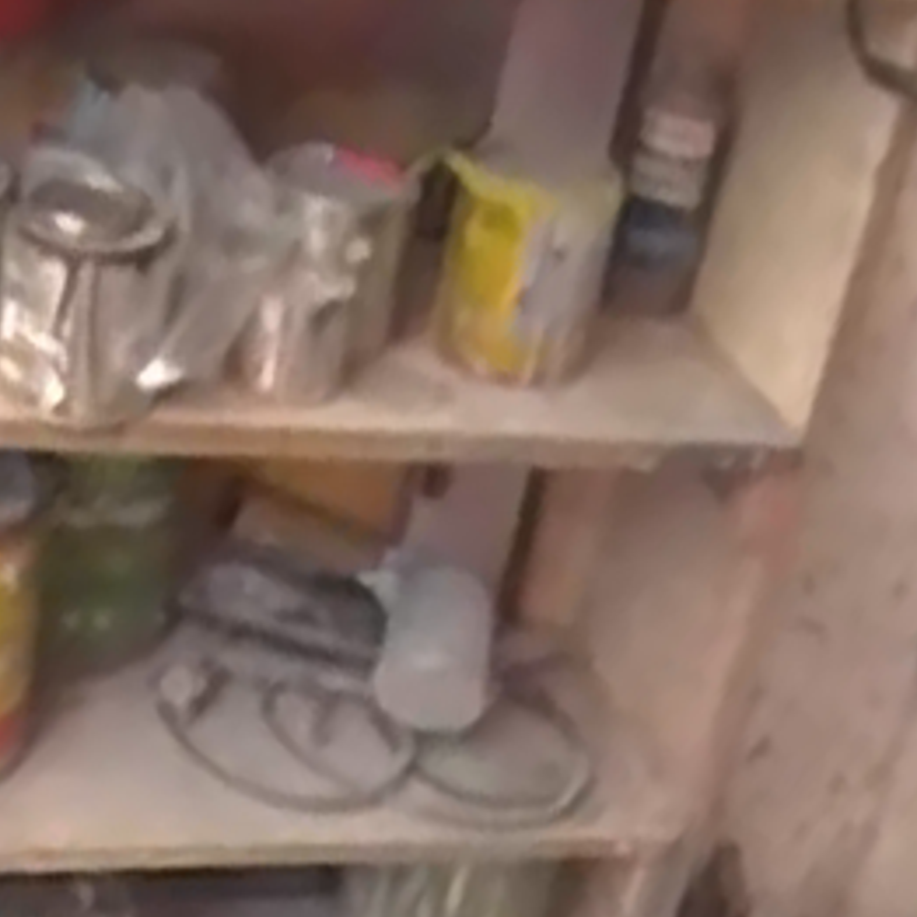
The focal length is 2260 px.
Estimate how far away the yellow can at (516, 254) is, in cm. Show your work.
Edge pixels: (521, 157), (521, 388)
True size: about 14.7 cm
Size in pixels = 388 - 157 = 231 px
Depth = focal length * true size / size in pixels = 2260 * 14.7 / 231 = 143.8 cm
